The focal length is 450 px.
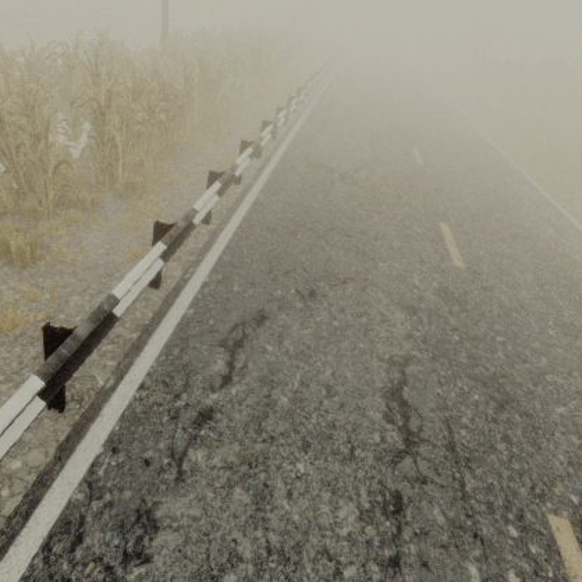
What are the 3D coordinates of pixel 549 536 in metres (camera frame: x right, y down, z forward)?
(1.91, 1.81, 3.68)

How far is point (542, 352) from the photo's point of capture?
5773mm

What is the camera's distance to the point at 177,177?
26.8ft

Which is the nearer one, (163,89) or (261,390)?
(261,390)

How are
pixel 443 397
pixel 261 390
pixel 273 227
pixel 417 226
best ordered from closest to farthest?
pixel 261 390, pixel 443 397, pixel 273 227, pixel 417 226

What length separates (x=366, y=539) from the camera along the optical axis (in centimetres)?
330

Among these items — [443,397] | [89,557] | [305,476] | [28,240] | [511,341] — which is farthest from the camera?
[511,341]

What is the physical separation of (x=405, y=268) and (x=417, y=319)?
1.32 meters

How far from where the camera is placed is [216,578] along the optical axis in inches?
114

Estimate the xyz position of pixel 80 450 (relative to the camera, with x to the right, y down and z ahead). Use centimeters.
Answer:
(-161, 119, 338)

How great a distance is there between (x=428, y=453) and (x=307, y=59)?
32374 mm

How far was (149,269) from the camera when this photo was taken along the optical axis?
436 centimetres

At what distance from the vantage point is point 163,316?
486cm

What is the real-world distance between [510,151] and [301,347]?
16.0 meters

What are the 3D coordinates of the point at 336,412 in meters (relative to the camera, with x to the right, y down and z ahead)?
(0.39, 1.08, 4.19)

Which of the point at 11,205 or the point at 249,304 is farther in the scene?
the point at 11,205

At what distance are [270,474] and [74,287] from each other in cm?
320

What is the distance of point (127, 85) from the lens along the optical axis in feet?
24.9

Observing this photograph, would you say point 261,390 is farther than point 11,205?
No

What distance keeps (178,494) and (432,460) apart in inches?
83.3

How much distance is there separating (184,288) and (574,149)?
771 inches

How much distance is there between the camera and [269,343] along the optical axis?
4.79m

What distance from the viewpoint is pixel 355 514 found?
3.44m
